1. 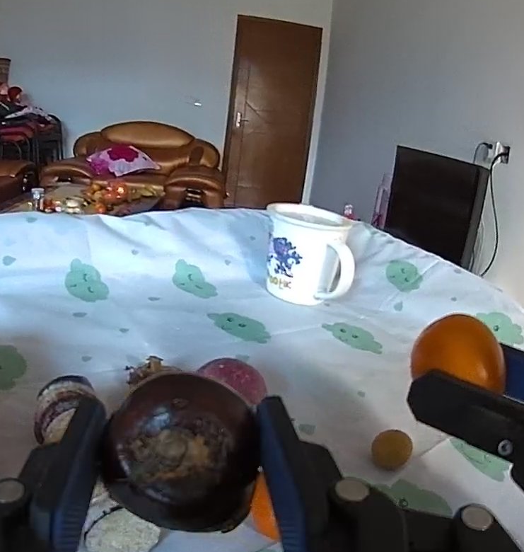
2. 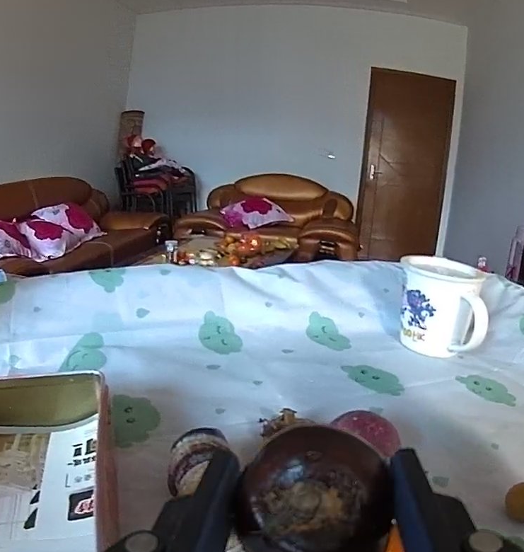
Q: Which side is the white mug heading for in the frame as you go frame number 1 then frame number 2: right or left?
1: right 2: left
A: 1
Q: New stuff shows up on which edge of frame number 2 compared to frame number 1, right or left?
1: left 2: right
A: 1
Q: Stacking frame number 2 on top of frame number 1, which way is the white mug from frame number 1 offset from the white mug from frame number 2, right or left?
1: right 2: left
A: 2
